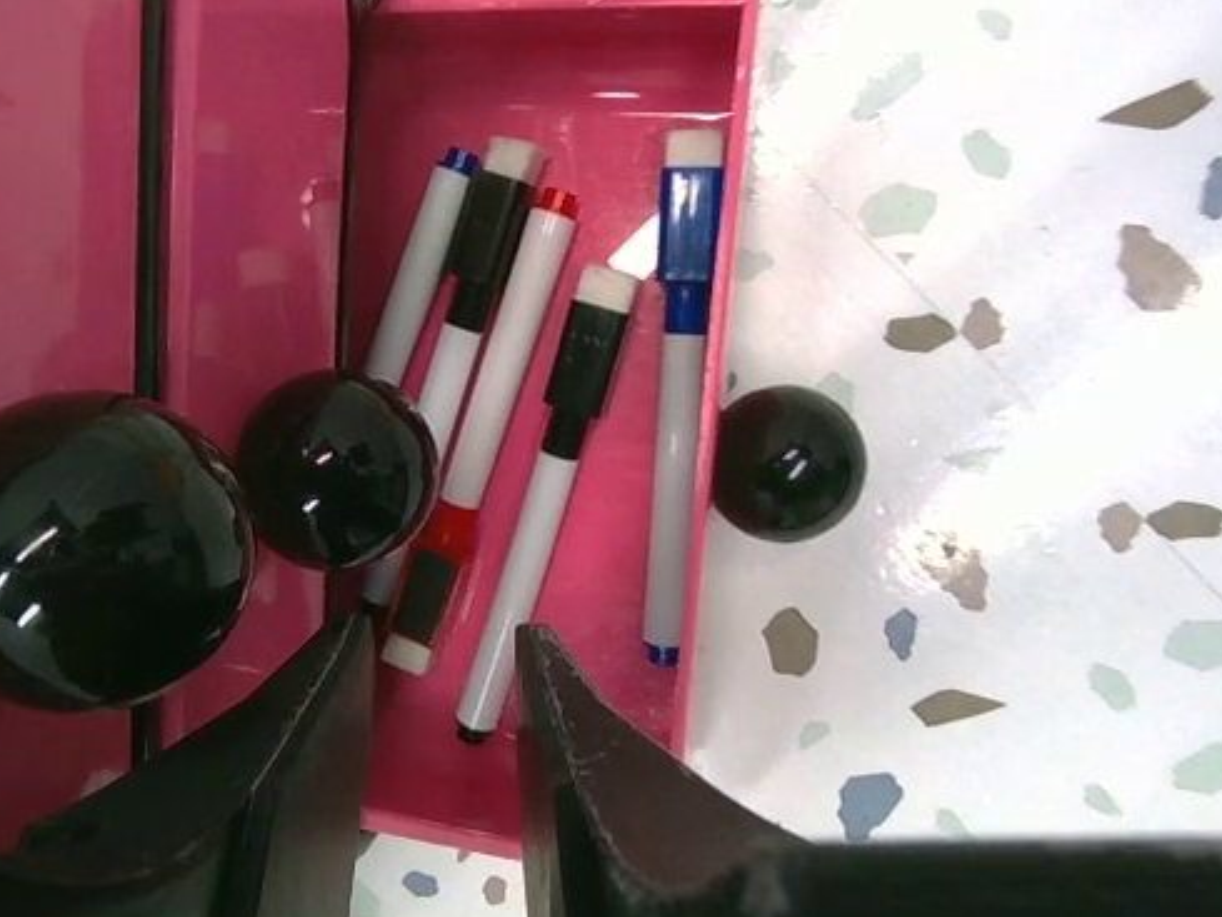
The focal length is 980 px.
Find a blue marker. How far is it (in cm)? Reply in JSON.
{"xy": [693, 156], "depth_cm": 19.0}
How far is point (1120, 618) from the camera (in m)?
0.207
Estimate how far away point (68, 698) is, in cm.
8.5
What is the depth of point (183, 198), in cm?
12.1
